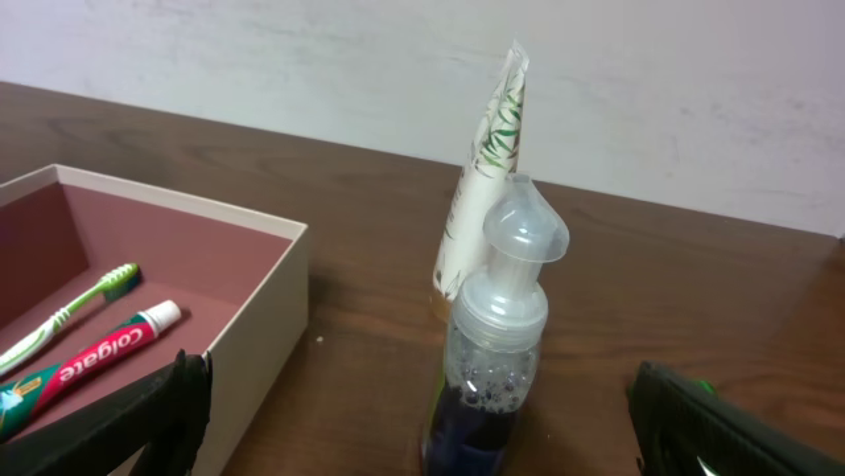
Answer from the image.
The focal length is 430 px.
Input: How far is it from the fingertips to the toothbrush at <122, 278>?
1: 29.9 centimetres
2: 15.9 centimetres
Output: 1
Input: the move, not forward, that aims the claw at the red Colgate toothpaste tube at <28, 394>?
1: 21.2 centimetres to the right, then 10.3 centimetres down
2: 21.2 centimetres to the right, then 10.3 centimetres up
3: 21.2 centimetres to the left, then 10.3 centimetres up
4: 21.2 centimetres to the left, then 10.3 centimetres down
Output: 4
Input: Tell me how much farther the gripper must advance to line up with the red Colgate toothpaste tube at <28, 394>.
1: 10.1 centimetres
2: 22.5 centimetres
3: 15.0 centimetres
Output: 1
